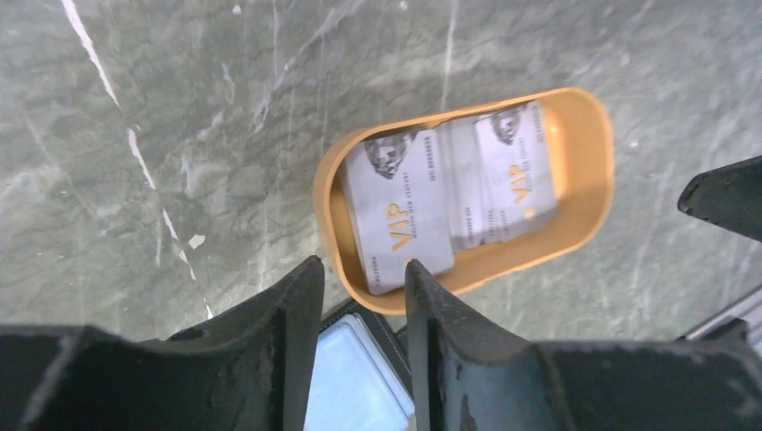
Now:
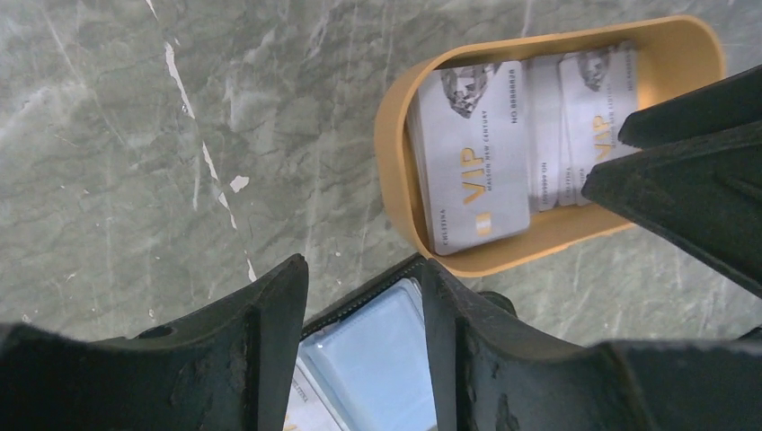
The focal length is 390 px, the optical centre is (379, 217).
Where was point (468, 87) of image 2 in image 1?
[389, 154]
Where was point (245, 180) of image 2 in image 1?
[202, 238]
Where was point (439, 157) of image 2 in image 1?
[368, 213]
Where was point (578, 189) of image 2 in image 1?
[501, 228]
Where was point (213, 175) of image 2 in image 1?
[173, 236]
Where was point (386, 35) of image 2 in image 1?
[321, 109]
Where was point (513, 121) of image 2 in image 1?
[431, 179]
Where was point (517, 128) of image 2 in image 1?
[435, 185]
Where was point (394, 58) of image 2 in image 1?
[330, 128]
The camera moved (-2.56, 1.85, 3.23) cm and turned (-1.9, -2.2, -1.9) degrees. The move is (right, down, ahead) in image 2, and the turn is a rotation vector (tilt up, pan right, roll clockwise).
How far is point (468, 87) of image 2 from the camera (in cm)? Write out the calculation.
Match in image 1: (389, 154)
Lens distortion: small
Corrected for the turn = (389, 154) rotated by (1.9, 2.2, 1.9) degrees = (406, 141)
Shift in x = 406 - 468 = -62 px
Pixels from centre = 406 - 379 = 27 px
Depth = (focal length × move right - pixels from centre × move ahead) / shift = (390 × (-2.56) - 27 × 3.23) / (-62) = (-998.4 - 87.21) / (-62) = -1085.61 / (-62) = 17.5 cm
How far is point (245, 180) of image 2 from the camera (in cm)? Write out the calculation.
Match in image 1: (202, 238)
Lens distortion: small
Corrected for the turn = (202, 238) rotated by (1.9, 2.2, 1.9) degrees = (220, 219)
Shift in y = 219 - 180 = 39 px
Pixels from centre = 219 - 217 = 2 px
Depth = (focal length × move down - pixels from centre × move ahead) / shift = (390 × 1.85 - 2 × 3.23) / 39 = (721.5 - 6.46) / 39 = 715.04 / 39 = 18.3 cm
